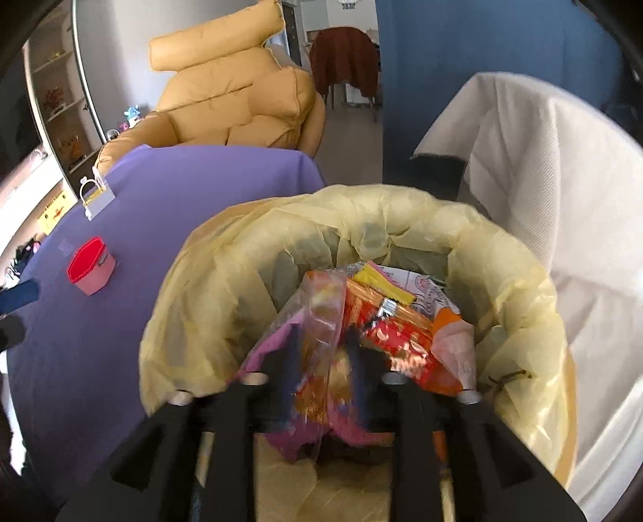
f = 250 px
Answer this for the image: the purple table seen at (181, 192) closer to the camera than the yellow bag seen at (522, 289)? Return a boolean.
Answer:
false
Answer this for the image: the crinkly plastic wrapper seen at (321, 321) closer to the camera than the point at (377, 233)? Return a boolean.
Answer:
true
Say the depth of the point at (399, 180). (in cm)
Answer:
48.4 cm
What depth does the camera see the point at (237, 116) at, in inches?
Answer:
30.0 in
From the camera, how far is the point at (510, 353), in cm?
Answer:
10.5 cm
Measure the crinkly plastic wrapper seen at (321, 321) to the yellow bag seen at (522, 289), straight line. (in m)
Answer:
0.126 m
